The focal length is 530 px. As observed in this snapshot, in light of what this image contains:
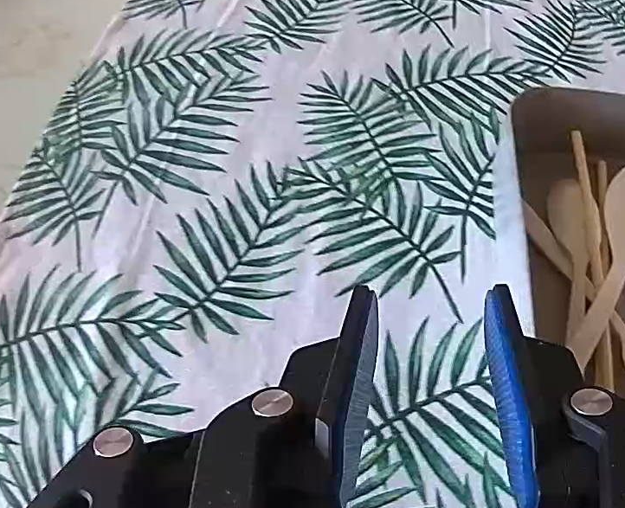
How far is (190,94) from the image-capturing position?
1.121 feet

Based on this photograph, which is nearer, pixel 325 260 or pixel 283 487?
pixel 283 487

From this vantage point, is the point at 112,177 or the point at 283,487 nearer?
the point at 283,487

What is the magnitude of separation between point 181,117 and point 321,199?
0.11 metres

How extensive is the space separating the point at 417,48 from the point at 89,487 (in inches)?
13.82

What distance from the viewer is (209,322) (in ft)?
0.86

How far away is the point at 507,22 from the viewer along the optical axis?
36.5cm

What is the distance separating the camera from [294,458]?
8.4 cm

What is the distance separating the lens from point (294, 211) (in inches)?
11.45

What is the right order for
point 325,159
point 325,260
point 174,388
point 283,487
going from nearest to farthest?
1. point 283,487
2. point 174,388
3. point 325,260
4. point 325,159

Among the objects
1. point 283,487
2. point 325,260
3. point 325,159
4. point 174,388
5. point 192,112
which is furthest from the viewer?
point 192,112

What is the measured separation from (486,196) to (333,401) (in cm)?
22.2

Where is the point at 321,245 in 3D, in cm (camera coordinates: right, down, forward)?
(0.5, -0.4, 27.9)

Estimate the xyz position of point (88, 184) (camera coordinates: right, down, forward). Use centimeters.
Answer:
(-14.1, -3.7, 31.1)

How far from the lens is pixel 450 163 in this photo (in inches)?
11.77

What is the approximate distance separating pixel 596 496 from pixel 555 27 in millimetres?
391

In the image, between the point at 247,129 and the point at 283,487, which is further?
the point at 247,129

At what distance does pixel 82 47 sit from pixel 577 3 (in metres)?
0.42

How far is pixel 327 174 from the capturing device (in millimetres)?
301

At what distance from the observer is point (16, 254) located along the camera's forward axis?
28.8 centimetres

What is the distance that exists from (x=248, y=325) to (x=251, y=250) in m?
0.04

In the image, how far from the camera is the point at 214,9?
391 millimetres

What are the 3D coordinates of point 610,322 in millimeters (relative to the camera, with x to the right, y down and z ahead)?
(144, 38, 233)
